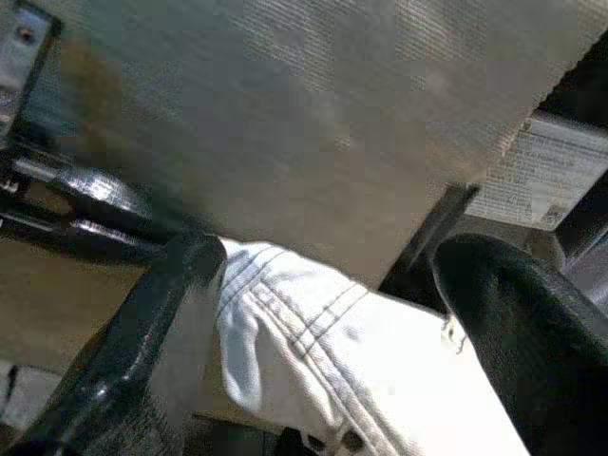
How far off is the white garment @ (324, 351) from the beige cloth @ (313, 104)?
9.8 centimetres

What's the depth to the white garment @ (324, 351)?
14.6 centimetres

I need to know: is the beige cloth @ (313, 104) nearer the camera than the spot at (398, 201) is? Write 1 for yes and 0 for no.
1

